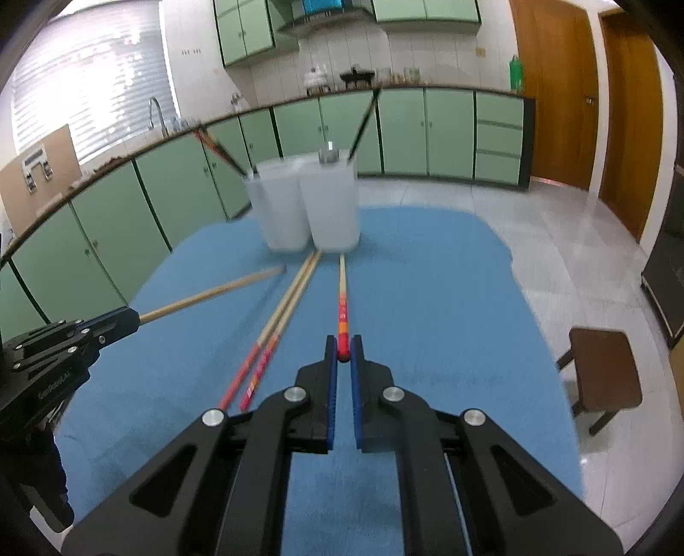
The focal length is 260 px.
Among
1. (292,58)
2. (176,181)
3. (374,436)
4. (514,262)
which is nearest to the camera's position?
(374,436)

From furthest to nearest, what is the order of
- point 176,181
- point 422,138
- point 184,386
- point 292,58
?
1. point 292,58
2. point 422,138
3. point 176,181
4. point 184,386

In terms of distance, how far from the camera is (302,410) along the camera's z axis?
2.89 inches

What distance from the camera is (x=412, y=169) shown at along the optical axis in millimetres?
1885

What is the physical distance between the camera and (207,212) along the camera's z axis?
1524 millimetres

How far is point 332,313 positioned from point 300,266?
10.3cm

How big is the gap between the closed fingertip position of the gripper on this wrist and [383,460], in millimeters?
104

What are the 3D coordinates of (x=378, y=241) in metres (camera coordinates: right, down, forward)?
(0.052, -0.055, 0.376)

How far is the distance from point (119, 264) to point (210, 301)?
1221 millimetres

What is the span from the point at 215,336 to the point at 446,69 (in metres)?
2.522

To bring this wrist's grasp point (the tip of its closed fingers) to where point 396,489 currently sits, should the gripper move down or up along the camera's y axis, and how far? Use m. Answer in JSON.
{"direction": "down", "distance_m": 0.111}

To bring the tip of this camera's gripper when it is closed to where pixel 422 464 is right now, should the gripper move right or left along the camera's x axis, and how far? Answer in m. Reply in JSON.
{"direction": "right", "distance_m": 0.018}

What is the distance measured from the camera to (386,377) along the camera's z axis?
0.093 metres

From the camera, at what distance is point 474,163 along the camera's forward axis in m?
1.643

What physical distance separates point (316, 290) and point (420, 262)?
0.447ft

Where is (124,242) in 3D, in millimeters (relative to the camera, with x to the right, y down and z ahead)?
(-1159, -197, 1020)

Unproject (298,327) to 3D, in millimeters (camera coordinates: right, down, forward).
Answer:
(-47, 51, 272)

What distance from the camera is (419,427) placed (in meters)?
0.063

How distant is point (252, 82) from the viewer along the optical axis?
2.175m

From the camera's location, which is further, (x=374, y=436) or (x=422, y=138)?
(x=422, y=138)

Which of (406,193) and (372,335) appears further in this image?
(406,193)

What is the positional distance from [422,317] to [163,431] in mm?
292

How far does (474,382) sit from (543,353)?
0.086 metres

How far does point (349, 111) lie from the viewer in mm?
1735

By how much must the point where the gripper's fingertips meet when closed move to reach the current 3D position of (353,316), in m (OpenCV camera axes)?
(0.010, 0.002, 0.144)

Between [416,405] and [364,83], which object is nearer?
[416,405]

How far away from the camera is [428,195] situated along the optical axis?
168.5cm
